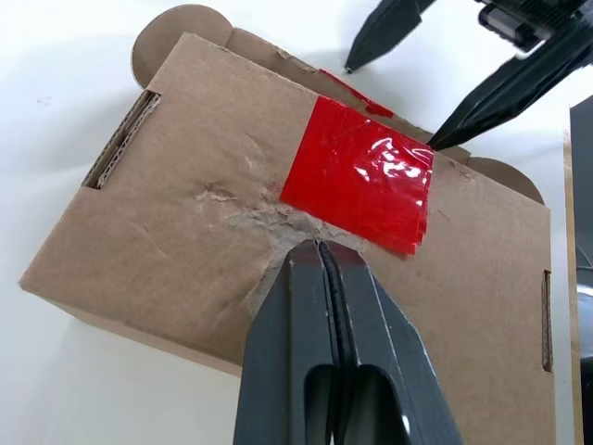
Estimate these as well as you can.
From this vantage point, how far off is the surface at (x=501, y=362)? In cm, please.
I'd say 11.3cm.
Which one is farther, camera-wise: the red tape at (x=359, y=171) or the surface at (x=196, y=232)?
Farther: the red tape at (x=359, y=171)
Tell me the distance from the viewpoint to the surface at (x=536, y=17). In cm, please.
15.4cm or so.
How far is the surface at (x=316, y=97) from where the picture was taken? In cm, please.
The surface at (x=316, y=97) sits about 12.7cm away.
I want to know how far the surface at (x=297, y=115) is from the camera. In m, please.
Maybe 0.122m.
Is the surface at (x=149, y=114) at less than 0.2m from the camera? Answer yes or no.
yes
